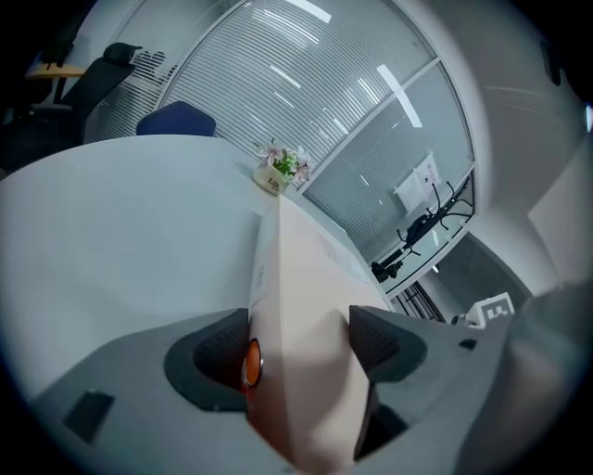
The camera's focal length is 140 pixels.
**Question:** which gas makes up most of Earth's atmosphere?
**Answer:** Nitrogen

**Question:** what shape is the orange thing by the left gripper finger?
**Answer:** Rounded, like an oval

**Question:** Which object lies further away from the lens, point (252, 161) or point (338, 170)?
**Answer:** point (338, 170)

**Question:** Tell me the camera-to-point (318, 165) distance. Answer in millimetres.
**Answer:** 764

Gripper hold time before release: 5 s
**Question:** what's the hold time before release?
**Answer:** 5 s

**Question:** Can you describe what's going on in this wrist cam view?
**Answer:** A gripper is holding a pale beige box over or beside a white table in an office-like room. A small pot of pink and white flowers sits near the table's far edge, with chairs and glass partitions with blinds behind it. The fisheye lens leaves dark corners around the image.

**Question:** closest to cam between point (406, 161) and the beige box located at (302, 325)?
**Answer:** beige box located at (302, 325)

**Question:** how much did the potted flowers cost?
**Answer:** I can't tell the price from a photo.

